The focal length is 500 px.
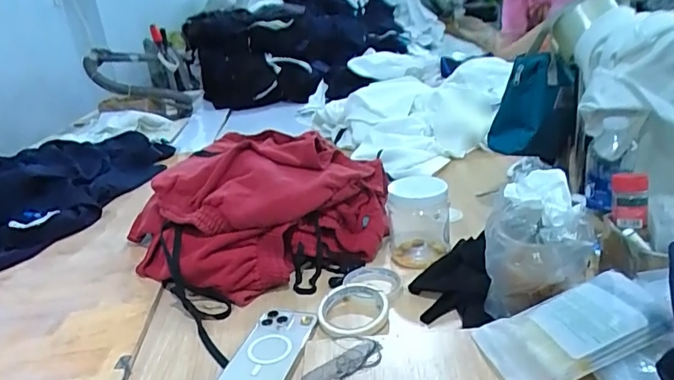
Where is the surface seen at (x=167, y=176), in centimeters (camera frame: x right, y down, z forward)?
(-28.6, -2.3, 83.5)

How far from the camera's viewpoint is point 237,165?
845 millimetres

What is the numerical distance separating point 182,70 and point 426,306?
209.7cm

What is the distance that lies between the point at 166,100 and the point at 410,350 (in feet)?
4.995

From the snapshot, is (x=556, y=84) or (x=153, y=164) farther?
(x=153, y=164)

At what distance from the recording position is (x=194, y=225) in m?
0.755

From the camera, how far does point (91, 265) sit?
2.832 ft

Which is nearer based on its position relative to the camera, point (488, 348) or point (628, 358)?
point (628, 358)

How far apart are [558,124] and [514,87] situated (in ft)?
0.355

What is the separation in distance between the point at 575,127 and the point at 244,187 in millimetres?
569

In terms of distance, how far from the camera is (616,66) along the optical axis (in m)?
0.713

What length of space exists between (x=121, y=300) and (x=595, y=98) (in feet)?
2.522

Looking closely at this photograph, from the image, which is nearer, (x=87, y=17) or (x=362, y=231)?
(x=362, y=231)

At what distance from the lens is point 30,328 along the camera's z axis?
69.5 centimetres

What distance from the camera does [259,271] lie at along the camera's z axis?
0.739 m

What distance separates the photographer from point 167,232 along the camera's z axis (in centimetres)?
77.4

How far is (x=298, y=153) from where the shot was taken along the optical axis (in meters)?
0.858

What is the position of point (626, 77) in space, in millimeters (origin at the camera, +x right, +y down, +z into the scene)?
(409, -159, 700)

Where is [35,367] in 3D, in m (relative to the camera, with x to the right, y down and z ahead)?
(-0.383, 0.225, 0.631)

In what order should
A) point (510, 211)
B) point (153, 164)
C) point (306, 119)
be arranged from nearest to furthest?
point (510, 211)
point (153, 164)
point (306, 119)

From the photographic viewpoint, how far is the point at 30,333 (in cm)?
68.5

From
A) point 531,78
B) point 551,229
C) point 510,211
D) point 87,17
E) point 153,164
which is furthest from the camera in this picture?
point 87,17

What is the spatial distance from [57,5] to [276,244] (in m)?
2.336
